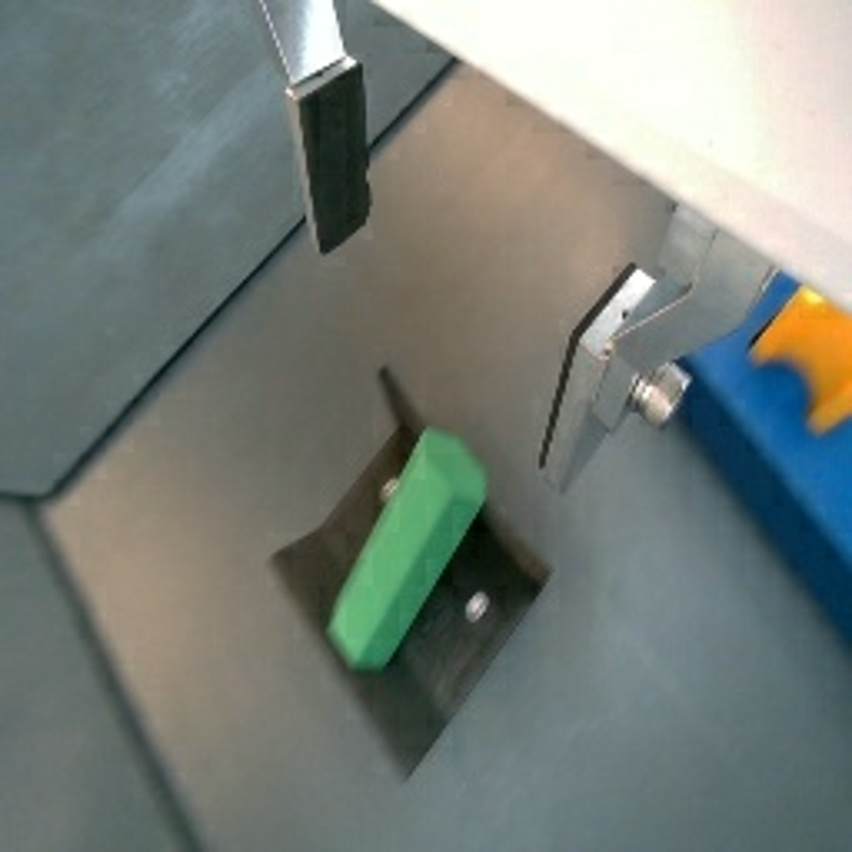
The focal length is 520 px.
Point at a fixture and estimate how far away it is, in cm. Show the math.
Location: (417, 594)
Edges: (370, 534), (444, 573)
Size in the image = sqrt((444 - 370)**2 + (573 - 534)**2) = 84 px
Physical size ~ 4.1 cm
Depth = focal length * physical size / size in the image = 520 * 4.1 / 84 = 25.4 cm
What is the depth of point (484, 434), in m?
0.345
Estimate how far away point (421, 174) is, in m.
0.404
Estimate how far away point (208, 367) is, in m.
0.385
